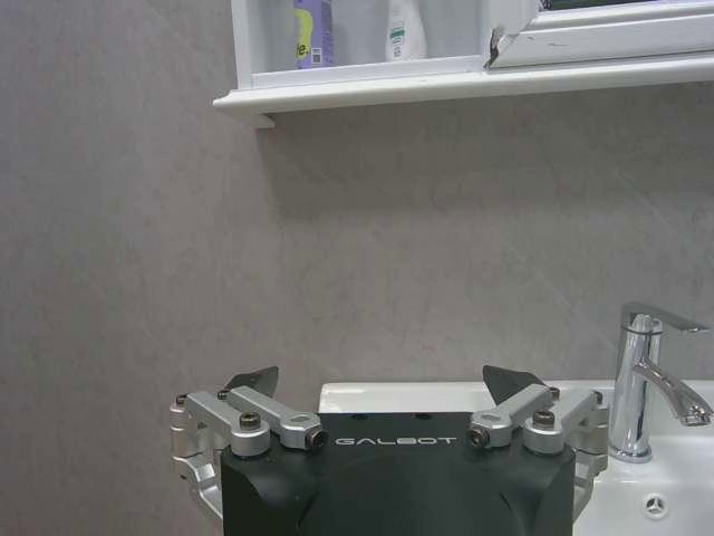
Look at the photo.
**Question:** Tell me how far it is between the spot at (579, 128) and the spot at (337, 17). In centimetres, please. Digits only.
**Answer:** 33.8

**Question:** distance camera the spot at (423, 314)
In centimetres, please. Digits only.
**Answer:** 60.7

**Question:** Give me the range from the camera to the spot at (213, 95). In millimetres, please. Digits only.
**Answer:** 591

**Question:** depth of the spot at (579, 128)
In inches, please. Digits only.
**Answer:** 21.5

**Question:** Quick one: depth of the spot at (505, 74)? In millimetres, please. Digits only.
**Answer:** 441

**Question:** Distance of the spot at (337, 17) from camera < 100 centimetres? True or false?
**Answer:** true

